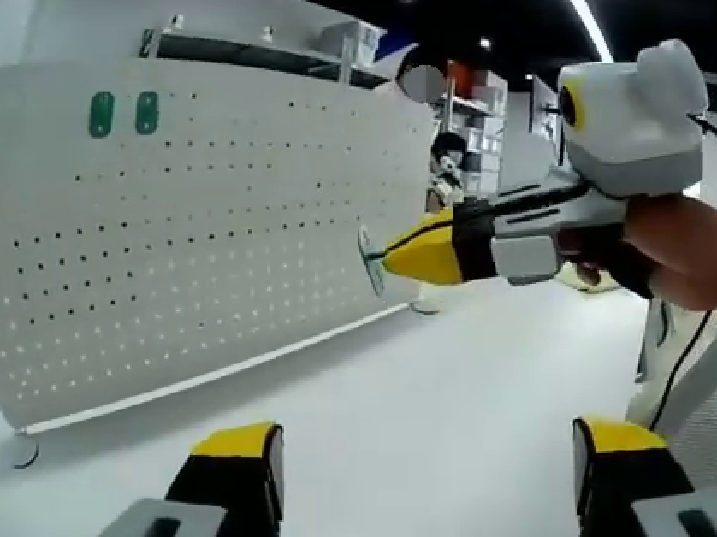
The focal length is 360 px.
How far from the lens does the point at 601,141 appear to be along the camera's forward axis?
0.124 m

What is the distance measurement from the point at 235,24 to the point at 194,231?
292.2 centimetres

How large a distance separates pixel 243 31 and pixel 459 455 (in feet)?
10.540

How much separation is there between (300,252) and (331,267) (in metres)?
0.063

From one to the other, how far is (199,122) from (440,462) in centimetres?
42.2

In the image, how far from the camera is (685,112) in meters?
0.098

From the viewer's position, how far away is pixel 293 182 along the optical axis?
44.8 cm

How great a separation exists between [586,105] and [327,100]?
1.252 ft

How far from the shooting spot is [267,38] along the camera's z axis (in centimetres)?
207.0

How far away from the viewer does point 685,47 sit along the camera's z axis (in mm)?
86

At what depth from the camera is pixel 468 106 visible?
3.869 metres

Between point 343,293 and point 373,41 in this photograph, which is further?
point 373,41

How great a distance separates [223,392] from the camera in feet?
1.322

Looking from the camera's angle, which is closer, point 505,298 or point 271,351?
point 271,351

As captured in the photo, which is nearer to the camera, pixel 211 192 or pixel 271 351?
pixel 211 192

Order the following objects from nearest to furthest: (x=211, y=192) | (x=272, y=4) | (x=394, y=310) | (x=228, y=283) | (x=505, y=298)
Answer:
(x=211, y=192) < (x=228, y=283) < (x=394, y=310) < (x=505, y=298) < (x=272, y=4)

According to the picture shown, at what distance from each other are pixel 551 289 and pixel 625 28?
411.4 centimetres

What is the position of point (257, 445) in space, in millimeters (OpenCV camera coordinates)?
(-31, 50, 92)

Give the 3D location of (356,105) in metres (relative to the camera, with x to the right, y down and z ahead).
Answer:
(-0.009, -0.231, 0.480)

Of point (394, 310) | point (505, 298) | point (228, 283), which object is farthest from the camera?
point (505, 298)

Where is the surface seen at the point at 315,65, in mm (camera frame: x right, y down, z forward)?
(-412, -1653, 2647)

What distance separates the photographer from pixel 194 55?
6.927 ft

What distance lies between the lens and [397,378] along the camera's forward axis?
44.9 cm
